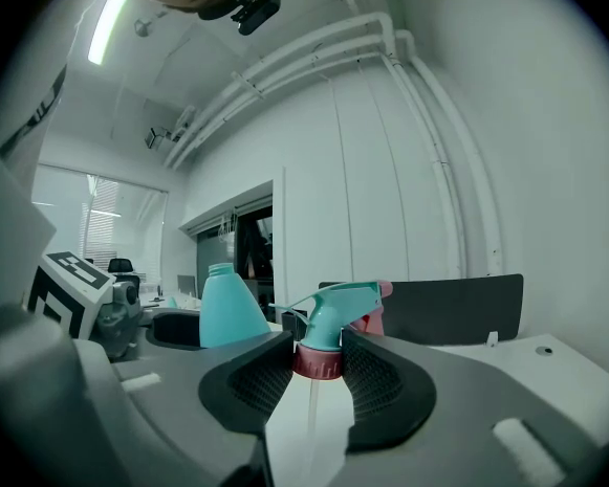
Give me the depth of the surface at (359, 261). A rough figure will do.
It's 84 cm away.
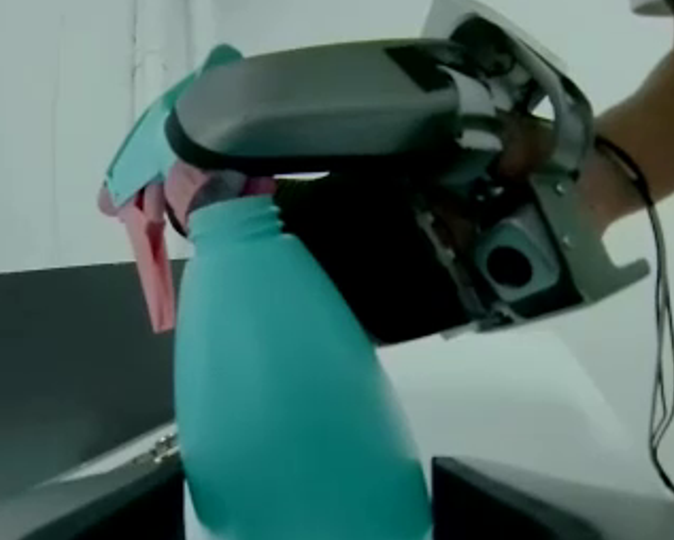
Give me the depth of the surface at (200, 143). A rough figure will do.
It's 7 cm away.
